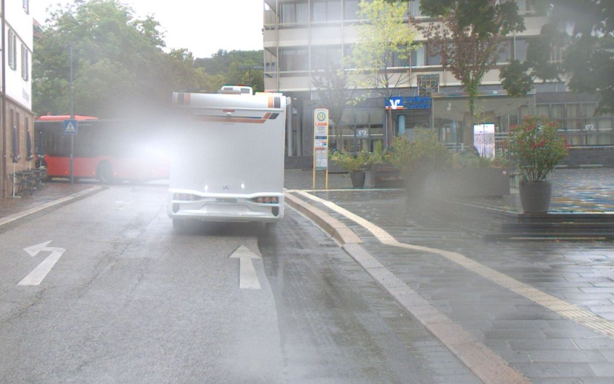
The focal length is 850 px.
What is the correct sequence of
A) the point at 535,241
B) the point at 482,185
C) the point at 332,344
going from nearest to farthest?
the point at 332,344 < the point at 535,241 < the point at 482,185

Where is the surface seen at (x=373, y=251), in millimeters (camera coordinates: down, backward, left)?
(901, -13626, -1045)

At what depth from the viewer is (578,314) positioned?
818 cm

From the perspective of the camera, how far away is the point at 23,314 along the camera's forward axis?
8116 mm

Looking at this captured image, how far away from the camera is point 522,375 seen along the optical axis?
6.10m

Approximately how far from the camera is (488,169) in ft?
74.4

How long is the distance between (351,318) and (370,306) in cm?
79

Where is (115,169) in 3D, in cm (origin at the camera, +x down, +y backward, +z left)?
(-96, -3855, 875)

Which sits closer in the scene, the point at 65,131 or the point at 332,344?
the point at 332,344

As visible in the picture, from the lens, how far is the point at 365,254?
13.4 meters

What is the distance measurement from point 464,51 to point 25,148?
17.8 m

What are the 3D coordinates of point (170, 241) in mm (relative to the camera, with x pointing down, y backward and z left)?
(830, -15023, 2416)

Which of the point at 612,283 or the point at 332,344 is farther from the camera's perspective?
the point at 612,283

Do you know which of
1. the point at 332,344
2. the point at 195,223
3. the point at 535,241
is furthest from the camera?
the point at 195,223

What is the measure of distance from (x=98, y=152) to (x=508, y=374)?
33.0 meters

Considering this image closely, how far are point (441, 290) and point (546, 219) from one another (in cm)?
669

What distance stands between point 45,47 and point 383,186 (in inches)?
1403

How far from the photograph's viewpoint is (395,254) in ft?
42.7

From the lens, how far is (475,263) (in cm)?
1208

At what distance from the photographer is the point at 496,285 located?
10.3 meters

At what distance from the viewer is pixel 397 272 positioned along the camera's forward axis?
11.2 m

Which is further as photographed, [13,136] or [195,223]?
[13,136]

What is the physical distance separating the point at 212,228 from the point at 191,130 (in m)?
2.34
